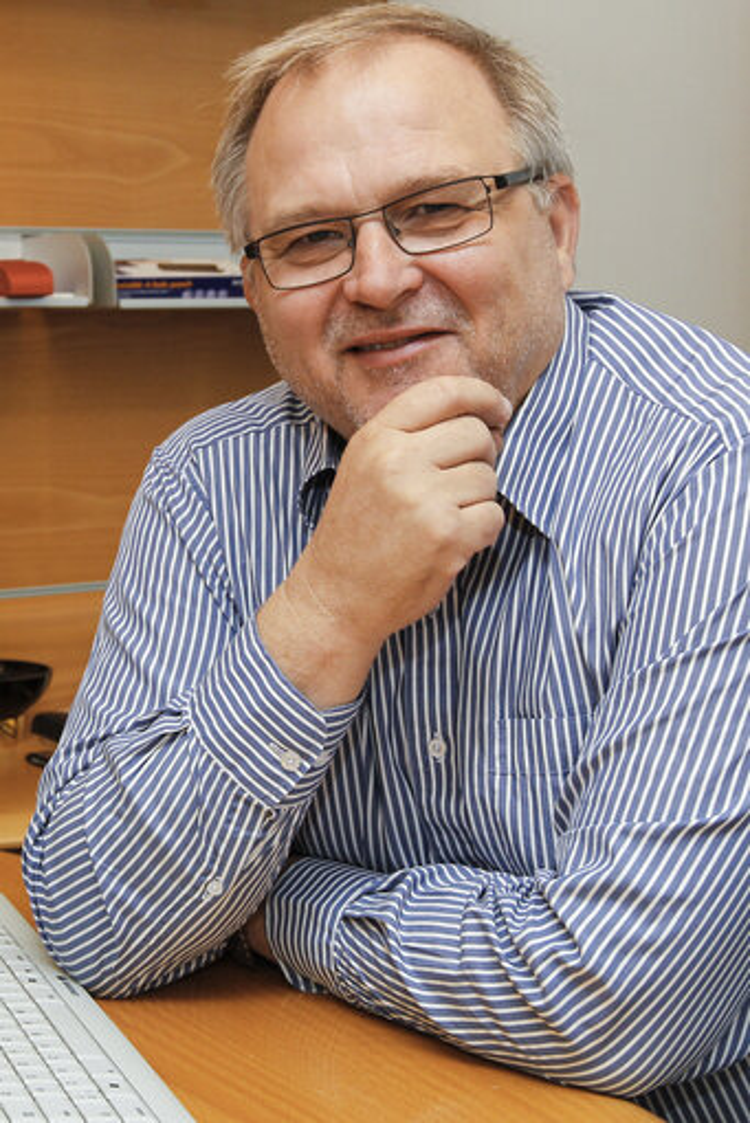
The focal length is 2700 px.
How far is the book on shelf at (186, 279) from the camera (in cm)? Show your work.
Opposite edges: (115, 281), (242, 283)
Actual size ≈ 9.0 cm
Size in pixels = sqrt((242 - 115)^2 + (283 - 281)^2) = 127 px
Depth = focal length * actual size / size in pixels = 2700 * 9.0 / 127 = 191.3 cm
